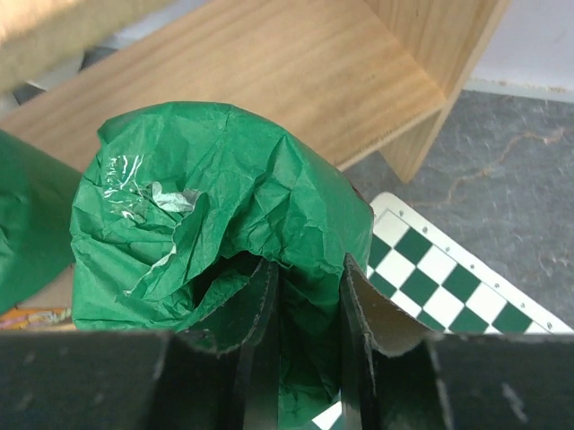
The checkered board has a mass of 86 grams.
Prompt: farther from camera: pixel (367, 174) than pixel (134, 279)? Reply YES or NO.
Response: YES

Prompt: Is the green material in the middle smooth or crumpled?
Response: It is crumpled, with lots of creases and folds.

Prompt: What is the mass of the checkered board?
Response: 86 grams

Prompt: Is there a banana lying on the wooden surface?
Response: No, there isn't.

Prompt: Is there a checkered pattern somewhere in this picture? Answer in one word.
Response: Yes

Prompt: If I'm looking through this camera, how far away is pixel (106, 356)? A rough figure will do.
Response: 0.03 m

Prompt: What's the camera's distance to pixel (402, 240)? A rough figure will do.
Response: 0.49 m

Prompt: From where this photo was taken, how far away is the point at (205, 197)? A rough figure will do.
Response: 0.13 m

